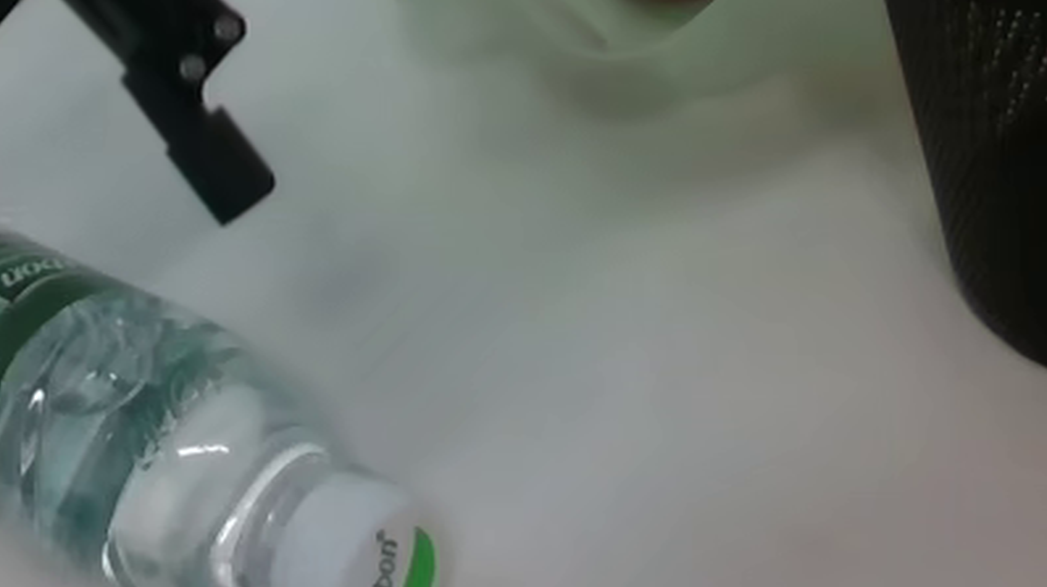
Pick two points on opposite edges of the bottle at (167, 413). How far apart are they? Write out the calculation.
True size ≈ 5.6 cm
Opposite edges: (86, 569), (214, 324)
Size in pixels = √((214 - 86)² + (569 - 324)²) = 276 px
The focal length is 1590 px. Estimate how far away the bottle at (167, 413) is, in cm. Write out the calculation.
Distance = focal length × true size / size in pixels = 1590 × 5.6 / 276 = 32.3 cm
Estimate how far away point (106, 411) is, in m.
0.33
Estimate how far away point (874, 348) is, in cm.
33.5
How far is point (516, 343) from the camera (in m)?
0.38
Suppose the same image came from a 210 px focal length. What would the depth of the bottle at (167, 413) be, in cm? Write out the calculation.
Distance = focal length × true size / size in pixels = 210 × 5.6 / 276 = 4.3 cm
